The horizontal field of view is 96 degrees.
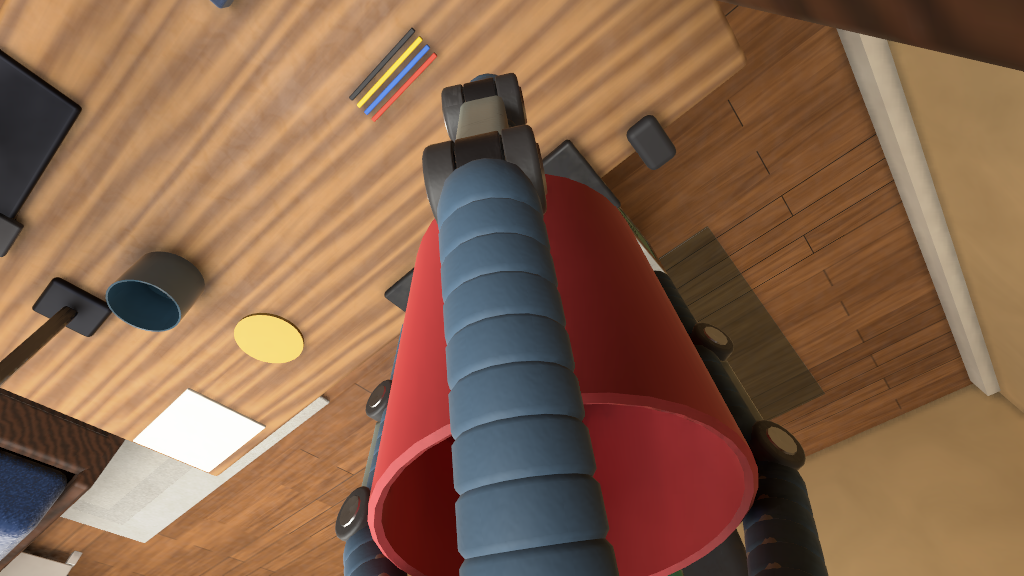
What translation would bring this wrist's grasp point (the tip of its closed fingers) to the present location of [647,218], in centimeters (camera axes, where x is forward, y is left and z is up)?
(167.0, -53.1, 26.5)

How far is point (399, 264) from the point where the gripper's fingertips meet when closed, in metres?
0.871

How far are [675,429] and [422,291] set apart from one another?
0.088m

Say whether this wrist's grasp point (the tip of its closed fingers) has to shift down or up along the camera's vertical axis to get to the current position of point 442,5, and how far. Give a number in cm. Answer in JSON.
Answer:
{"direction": "up", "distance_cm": 43.3}

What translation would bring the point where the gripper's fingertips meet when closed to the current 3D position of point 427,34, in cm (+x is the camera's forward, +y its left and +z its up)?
(57.9, 14.1, 39.9)

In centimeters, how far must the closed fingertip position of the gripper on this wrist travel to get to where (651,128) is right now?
75.6

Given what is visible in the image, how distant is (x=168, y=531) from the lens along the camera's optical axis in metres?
2.997

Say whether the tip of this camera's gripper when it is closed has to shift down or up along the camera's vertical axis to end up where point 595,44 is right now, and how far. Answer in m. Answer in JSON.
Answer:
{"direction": "up", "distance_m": 0.395}

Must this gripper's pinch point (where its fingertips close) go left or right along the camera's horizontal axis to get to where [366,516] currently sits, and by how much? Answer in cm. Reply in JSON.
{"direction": "left", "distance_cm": 4.5}

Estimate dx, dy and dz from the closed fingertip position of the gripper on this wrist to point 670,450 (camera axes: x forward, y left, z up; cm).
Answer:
(-3.1, -4.5, -6.0)

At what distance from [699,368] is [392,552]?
8.5 cm

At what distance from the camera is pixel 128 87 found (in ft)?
2.543

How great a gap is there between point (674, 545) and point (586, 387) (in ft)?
0.253

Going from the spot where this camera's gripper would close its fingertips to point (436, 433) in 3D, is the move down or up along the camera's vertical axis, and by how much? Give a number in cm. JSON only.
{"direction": "down", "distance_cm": 3.7}

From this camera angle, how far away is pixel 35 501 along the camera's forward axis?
74.18 inches

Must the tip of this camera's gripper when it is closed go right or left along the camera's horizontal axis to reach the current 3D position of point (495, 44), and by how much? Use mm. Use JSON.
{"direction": "left", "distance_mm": 31}

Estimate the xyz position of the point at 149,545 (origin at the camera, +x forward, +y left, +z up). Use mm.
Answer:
(3085, 2395, -1701)

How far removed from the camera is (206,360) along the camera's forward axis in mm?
1141

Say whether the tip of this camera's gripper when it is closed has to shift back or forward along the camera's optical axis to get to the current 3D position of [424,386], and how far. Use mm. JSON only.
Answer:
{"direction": "back", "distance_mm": 76}

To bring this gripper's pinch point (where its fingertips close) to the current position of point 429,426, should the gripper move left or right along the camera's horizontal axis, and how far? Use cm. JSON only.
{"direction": "left", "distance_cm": 2.0}
